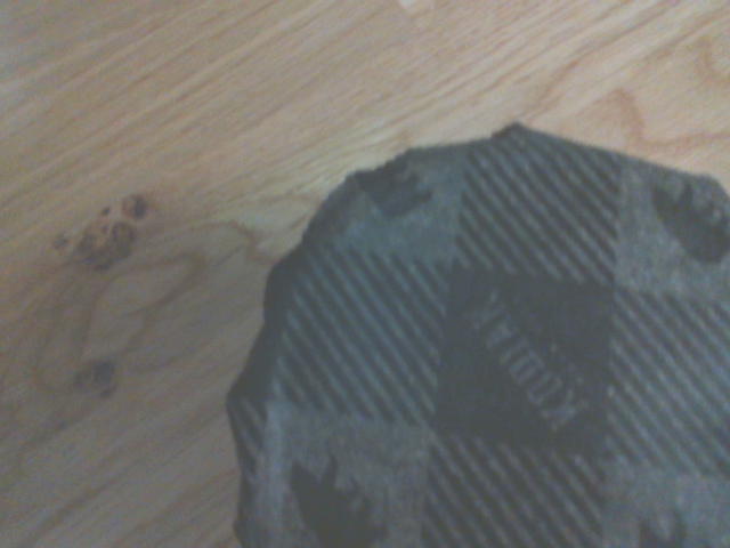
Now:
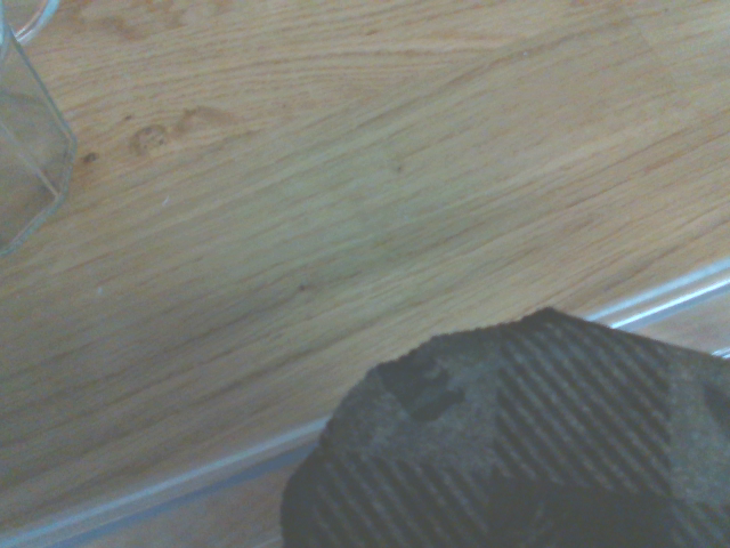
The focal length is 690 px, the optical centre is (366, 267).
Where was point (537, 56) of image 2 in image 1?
out of view
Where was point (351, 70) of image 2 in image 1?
out of view
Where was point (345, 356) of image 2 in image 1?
out of view
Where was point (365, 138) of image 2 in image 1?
out of view
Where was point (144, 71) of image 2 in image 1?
out of view
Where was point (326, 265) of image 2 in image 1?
out of view
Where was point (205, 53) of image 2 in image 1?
out of view
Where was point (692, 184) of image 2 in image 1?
out of view
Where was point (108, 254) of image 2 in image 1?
out of view
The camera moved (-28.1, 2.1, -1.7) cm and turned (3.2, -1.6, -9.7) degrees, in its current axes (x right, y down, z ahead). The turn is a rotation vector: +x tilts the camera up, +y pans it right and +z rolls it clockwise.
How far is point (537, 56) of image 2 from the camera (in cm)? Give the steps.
Same point in image 1: out of view, so can't triangulate
Estimated depth: about 24.3 cm
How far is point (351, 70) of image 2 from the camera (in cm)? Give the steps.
Same point in image 1: out of view, so can't triangulate
Estimated depth: about 23.9 cm
